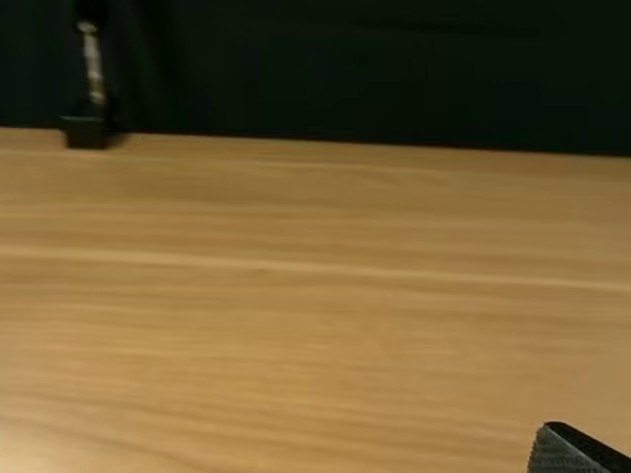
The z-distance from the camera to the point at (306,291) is 0.397 m.
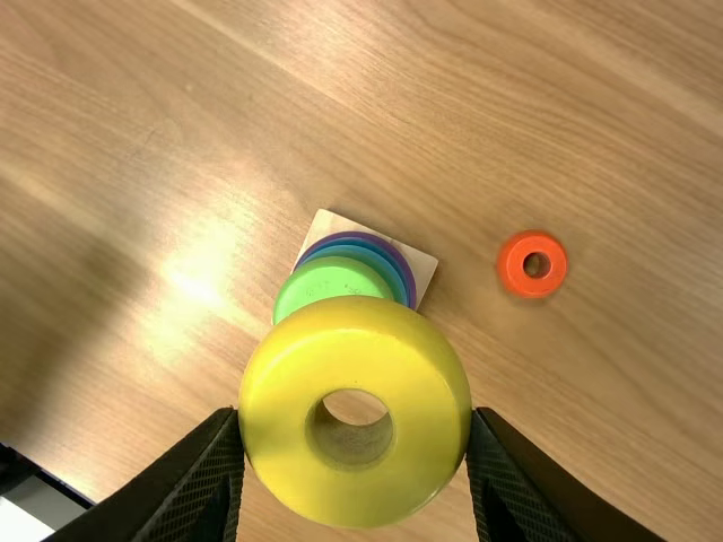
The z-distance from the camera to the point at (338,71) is 0.291 m.
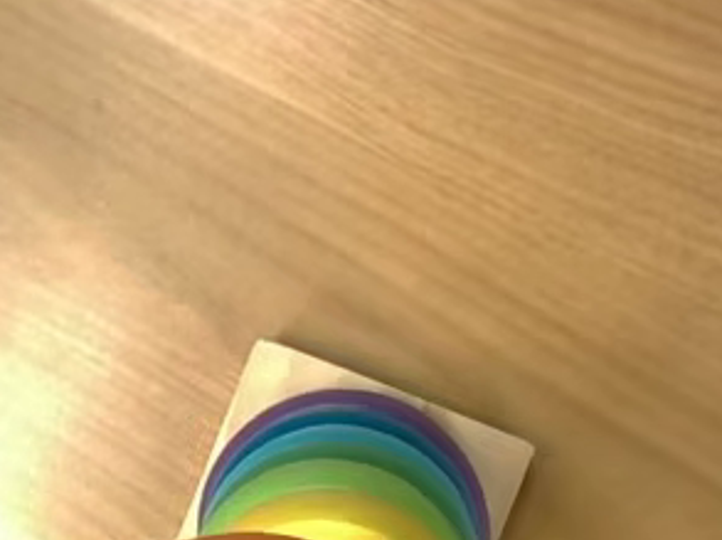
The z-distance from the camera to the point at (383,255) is 0.294 m.
